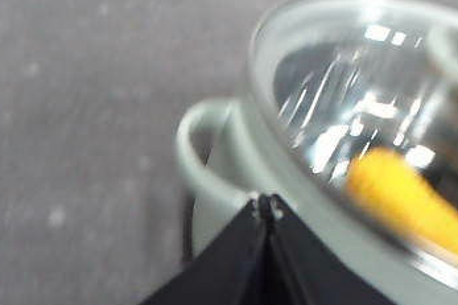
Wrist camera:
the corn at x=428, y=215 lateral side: right
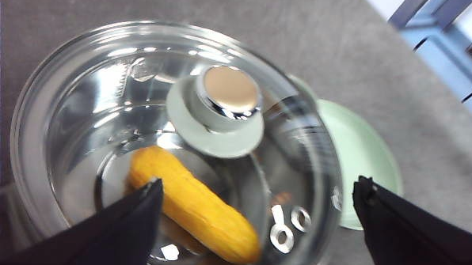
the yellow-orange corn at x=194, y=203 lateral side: left
